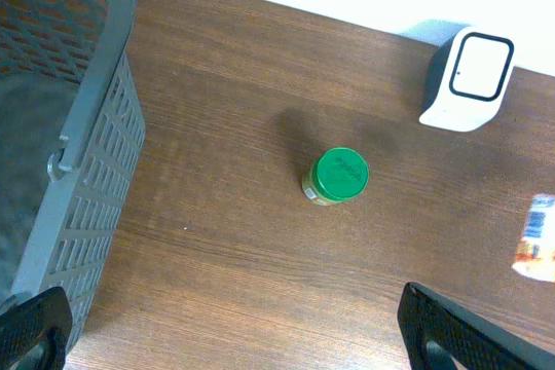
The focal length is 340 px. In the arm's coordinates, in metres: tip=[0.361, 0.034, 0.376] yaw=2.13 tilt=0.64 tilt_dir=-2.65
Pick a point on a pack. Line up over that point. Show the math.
Pack: at (544, 238)
Where the gripper would land: (223, 259)
Gap right in the image: about 0.315 m
Gap up in the image: about 0.026 m
Image right, in the arm's axes = (cos(yaw), sin(yaw)) = (cos(2.13), sin(2.13)) = (-0.531, 0.848)
Image up, in the arm's axes = (-sin(yaw), cos(yaw)) = (-0.848, -0.531)
Move = gap right * image right + gap up * image up = 0.315 * (-0.531, 0.848) + 0.026 * (-0.848, -0.531) = (-0.189, 0.253) m
Goal = tip + move = (0.361, 0.034) + (-0.189, 0.253) = (0.172, 0.287) m
Distance to move = sqrt((-0.189)^2 + 0.253^2) = 0.316 m
Lined up before moving (within 0.02 m)? 0.316 >= 0.02, so no
